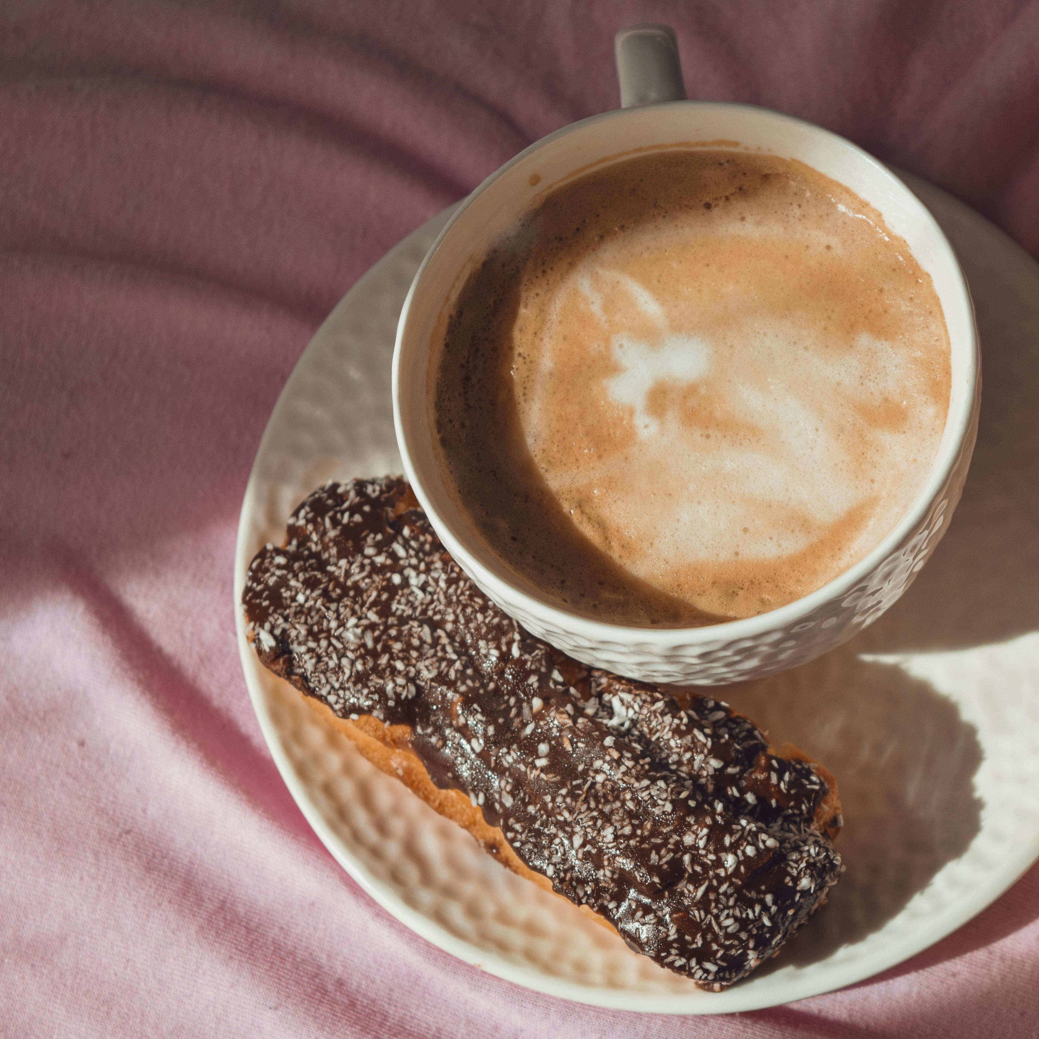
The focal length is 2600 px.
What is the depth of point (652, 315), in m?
0.429
